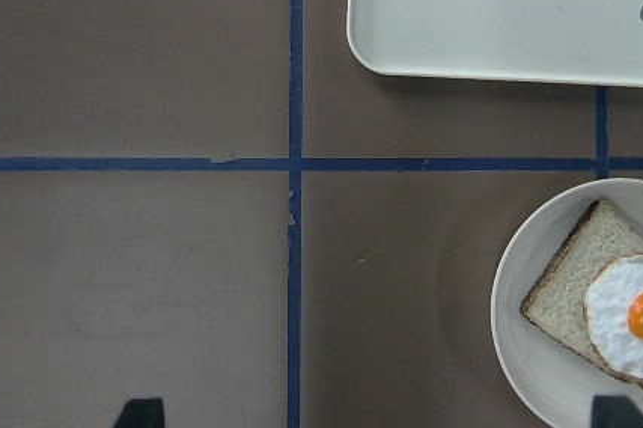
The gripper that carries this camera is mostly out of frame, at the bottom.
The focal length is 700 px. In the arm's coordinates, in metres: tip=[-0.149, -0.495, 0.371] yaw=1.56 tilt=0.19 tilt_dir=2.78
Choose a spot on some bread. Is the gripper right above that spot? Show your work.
Bread: at (603, 237)
Going straight down, the gripper lands at: (306, 273)
Error right in the picture ≈ 0.222 m
Error up in the picture ≈ 0.023 m
Picture right, in the arm's axes = (cos(yaw), sin(yaw)) = (cos(1.56), sin(1.56)) = (0.011, 1.000)
Picture up, in the arm's axes = (-sin(yaw), cos(yaw)) = (-1.000, 0.011)
Move = error right × picture right + error up × picture up = 0.222 × (0.011, 1.000) + 0.023 × (-1.000, 0.011) = (-0.021, 0.222) m
New position = tip + move = (-0.149, -0.495) + (-0.021, 0.222) = (-0.170, -0.273) m
Distance to move = √((-0.021)² + 0.222²) = 0.223 m
Lined up (within 0.02 m)? 0.223 ≥ 0.02, so no
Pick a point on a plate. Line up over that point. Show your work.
Plate: at (551, 380)
Going straight down, the gripper lands at: (306, 273)
Error right in the picture ≈ 0.185 m
Error up in the picture ≈ -0.085 m
Picture right, in the arm's axes = (cos(yaw), sin(yaw)) = (cos(1.56), sin(1.56)) = (0.011, 1.000)
Picture up, in the arm's axes = (-sin(yaw), cos(yaw)) = (-1.000, 0.011)
Move = error right × picture right + error up × picture up = 0.185 × (0.011, 1.000) + (-0.085) × (-1.000, 0.011) = (0.087, 0.184) m
New position = tip + move = (-0.149, -0.495) + (0.087, 0.184) = (-0.062, -0.311) m
Distance to move = √(0.087² + 0.184²) = 0.204 m
Lined up already (within 0.02 m)? 0.204 ≥ 0.02, so no
